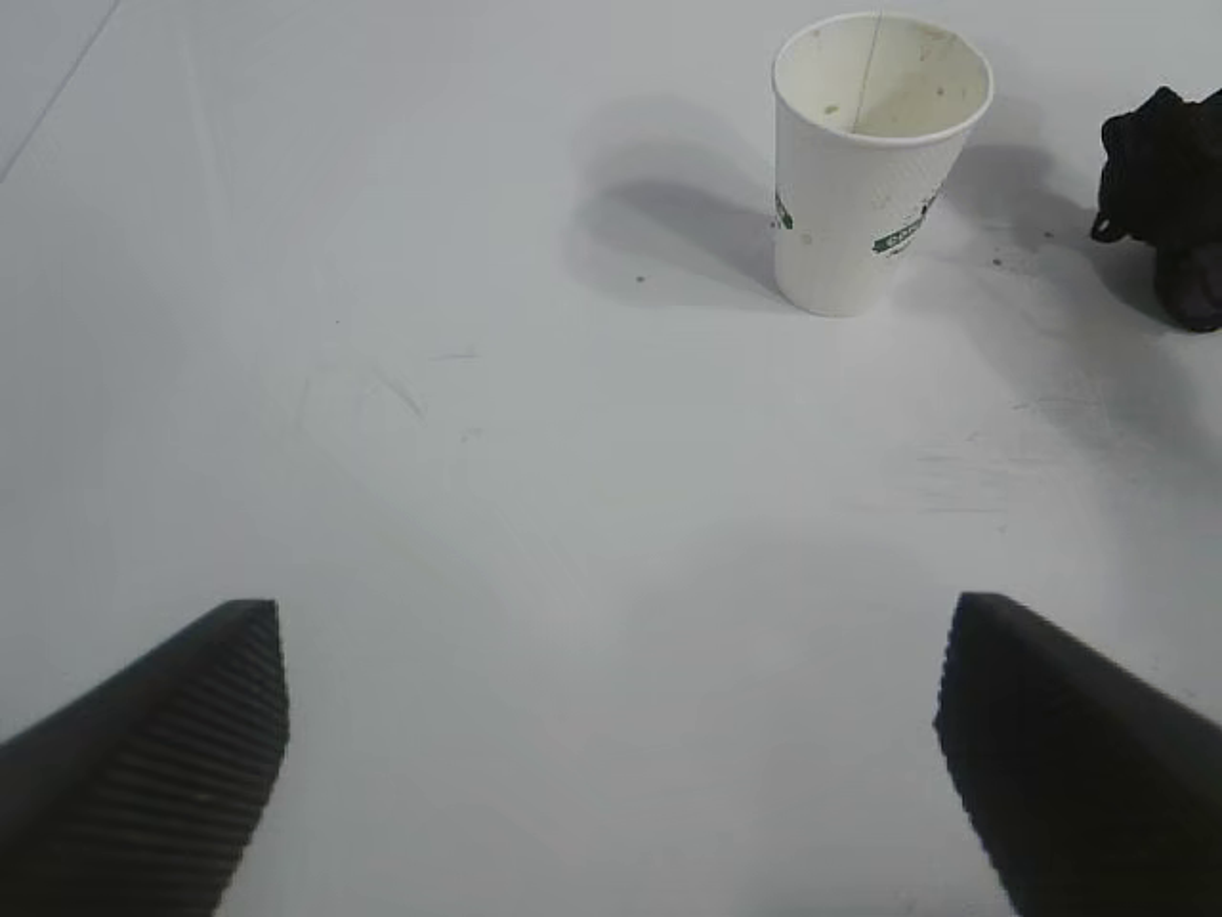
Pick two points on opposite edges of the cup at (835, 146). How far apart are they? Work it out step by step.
Physical size: about 8.0 cm
Edge pixels: (776, 114), (933, 201)
Size in the image = sqrt((933 - 776)^2 + (201 - 114)^2) = 179 px
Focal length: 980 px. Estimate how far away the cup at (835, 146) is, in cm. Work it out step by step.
Depth = focal length * physical size / size in the image = 980 * 8.0 / 179 = 43.8 cm
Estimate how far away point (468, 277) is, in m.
0.510
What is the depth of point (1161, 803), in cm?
8.2
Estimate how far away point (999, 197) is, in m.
0.545
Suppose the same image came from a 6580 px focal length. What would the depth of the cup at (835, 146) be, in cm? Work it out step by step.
Depth = focal length * physical size / size in the image = 6580 * 8.0 / 179 = 294.1 cm
